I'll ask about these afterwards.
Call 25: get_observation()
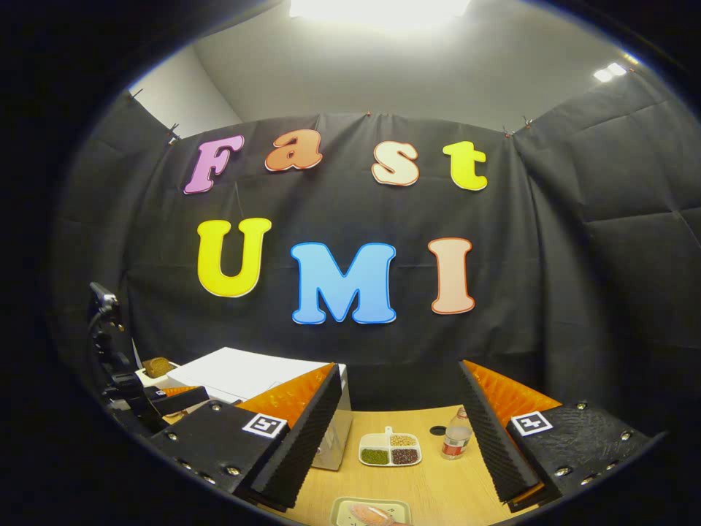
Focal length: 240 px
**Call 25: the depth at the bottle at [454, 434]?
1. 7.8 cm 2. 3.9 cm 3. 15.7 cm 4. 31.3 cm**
4.

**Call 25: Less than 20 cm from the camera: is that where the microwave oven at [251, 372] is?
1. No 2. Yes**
1.

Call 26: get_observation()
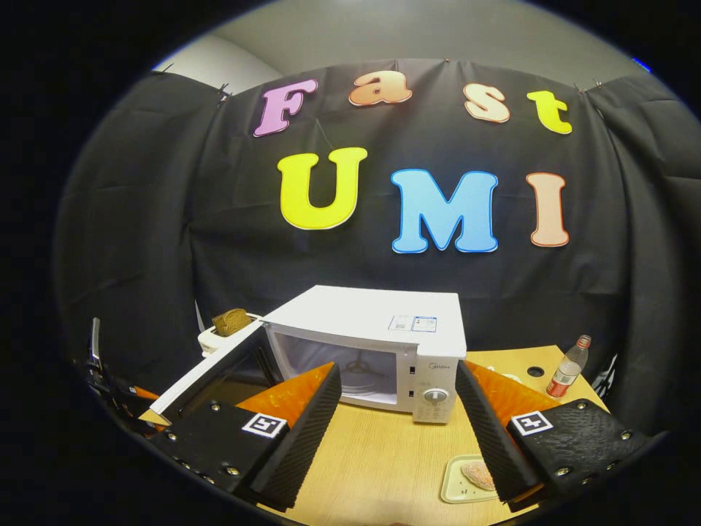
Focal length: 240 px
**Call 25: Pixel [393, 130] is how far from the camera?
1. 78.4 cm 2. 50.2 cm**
1.

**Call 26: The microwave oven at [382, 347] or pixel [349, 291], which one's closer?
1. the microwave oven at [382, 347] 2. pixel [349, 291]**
1.

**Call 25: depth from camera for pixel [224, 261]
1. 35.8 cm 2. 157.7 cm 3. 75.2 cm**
3.

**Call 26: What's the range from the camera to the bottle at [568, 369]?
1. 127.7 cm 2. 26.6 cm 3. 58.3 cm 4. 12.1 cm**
2.

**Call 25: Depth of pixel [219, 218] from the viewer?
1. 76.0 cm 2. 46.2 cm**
1.

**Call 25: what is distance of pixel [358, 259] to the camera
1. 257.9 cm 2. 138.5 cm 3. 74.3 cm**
3.

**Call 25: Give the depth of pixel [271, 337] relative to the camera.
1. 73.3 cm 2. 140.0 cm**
1.

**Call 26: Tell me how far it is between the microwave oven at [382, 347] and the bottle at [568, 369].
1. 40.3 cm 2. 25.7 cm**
1.

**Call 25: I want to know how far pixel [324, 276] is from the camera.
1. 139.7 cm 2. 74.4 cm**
2.

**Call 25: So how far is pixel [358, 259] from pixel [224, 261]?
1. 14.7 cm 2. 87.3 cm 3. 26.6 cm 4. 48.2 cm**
4.

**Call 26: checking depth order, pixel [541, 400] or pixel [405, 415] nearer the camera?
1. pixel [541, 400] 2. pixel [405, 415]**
1.

